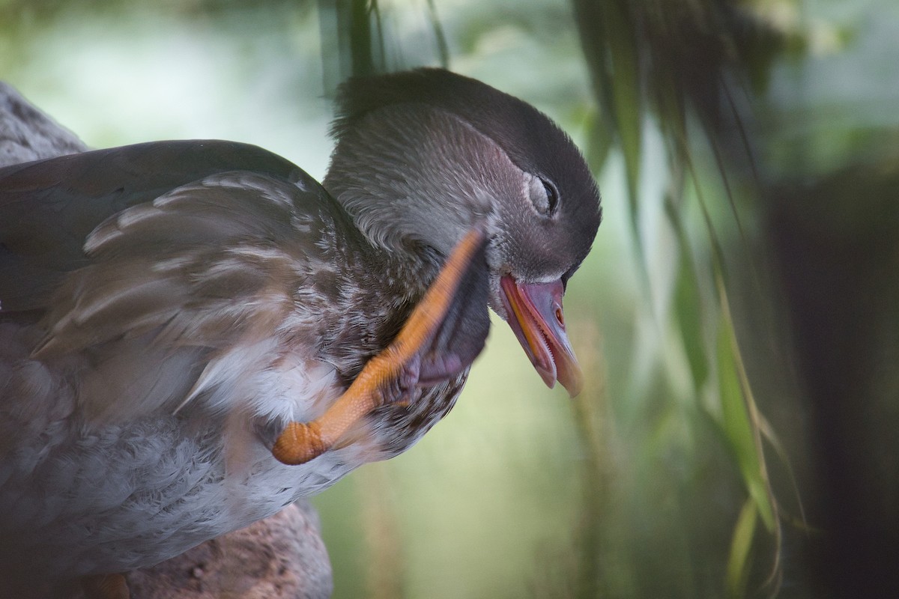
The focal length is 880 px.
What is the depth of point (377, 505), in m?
0.29
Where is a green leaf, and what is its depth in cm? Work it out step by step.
Location: (742, 415)
Opposite edges: (718, 278), (769, 529)
Size in pixels = √((769 − 718)² + (529 − 278)²) = 256 px
Real size ≈ 8.5 cm
Depth = focal length × real size ÷ size in pixels = 880 × 8.5 ÷ 256 = 29.2 cm
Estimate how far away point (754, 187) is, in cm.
31.0
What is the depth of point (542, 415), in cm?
29.8
